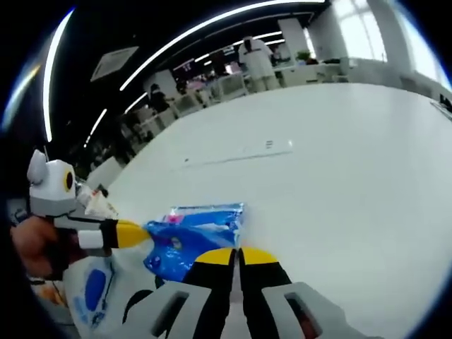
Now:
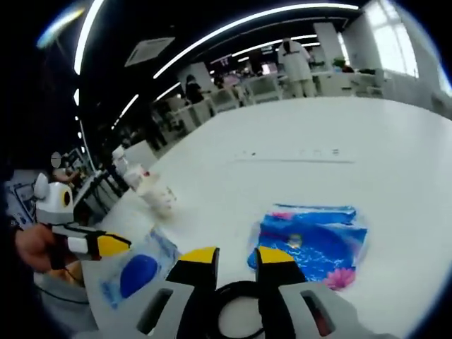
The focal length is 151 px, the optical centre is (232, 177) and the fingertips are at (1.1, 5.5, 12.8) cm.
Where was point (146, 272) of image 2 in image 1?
[100, 286]
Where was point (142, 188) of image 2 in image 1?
[89, 207]
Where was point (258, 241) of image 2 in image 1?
[154, 247]
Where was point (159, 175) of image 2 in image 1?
[108, 193]
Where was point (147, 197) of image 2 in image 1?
[91, 215]
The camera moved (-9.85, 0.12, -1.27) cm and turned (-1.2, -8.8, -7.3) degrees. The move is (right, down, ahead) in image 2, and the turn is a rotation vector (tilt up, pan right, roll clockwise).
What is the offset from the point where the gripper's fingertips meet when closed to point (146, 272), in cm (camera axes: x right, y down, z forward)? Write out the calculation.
Match in image 1: (100, 286)
Lens distortion: too large to triangulate
Depth ~ 18.5 cm
Right of the camera ~ -14.6 cm
Down from the camera ~ 16.2 cm
Offset = (right, down, depth) - fingertips = (-14.6, 16.2, 18.5) - (1.1, 5.5, 12.8) = (-15.7, 10.7, 5.7) cm
Would closing now pinch that exact spot? no
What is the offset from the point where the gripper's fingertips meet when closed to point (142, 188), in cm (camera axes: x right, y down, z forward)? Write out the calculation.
Match in image 1: (89, 207)
Lens distortion: too large to triangulate
Depth ~ 27.2 cm
Right of the camera ~ -18.9 cm
Down from the camera ~ 2.4 cm
Offset = (right, down, depth) - fingertips = (-18.9, 2.4, 27.2) - (1.1, 5.5, 12.8) = (-20.0, -3.1, 14.4) cm
Would closing now pinch that exact spot? no
